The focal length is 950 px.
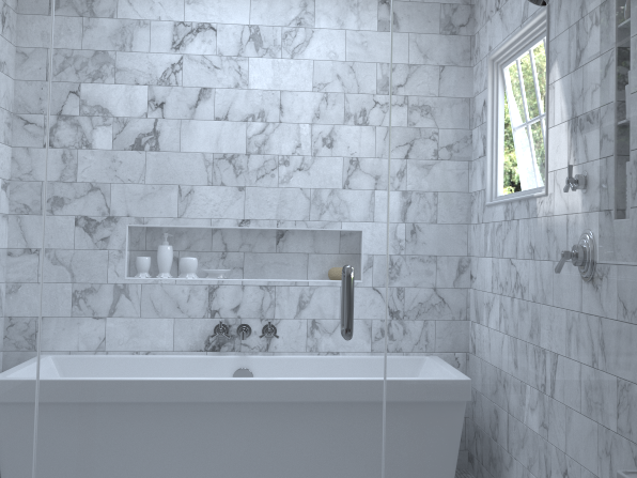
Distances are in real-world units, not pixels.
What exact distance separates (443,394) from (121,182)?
2.67 m

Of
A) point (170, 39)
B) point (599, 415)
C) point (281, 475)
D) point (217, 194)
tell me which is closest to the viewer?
point (599, 415)

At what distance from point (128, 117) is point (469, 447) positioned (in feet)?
10.8

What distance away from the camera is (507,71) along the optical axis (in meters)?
7.00

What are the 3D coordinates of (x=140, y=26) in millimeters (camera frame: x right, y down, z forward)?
(-1326, -1593, 7159)

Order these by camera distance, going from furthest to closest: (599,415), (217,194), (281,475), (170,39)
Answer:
(170,39) > (217,194) > (281,475) > (599,415)

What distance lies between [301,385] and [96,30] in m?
3.31

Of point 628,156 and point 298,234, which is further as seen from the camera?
point 298,234

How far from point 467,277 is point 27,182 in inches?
123

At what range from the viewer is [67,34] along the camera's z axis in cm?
712

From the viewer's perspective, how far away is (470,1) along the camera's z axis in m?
7.56

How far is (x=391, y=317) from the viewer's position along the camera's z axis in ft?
21.2

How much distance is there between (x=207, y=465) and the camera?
5292 millimetres

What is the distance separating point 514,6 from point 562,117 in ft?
4.22

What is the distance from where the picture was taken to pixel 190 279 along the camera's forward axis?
638 centimetres

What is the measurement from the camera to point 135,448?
17.5 feet

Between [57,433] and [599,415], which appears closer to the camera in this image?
[599,415]

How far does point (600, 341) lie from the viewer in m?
5.12

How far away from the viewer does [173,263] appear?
6524mm

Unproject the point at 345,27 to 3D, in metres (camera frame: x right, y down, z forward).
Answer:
(0.21, -1.64, 7.30)

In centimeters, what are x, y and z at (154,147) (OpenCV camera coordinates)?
(-115, -65, 676)

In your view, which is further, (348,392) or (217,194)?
(217,194)

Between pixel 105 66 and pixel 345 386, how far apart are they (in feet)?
10.2
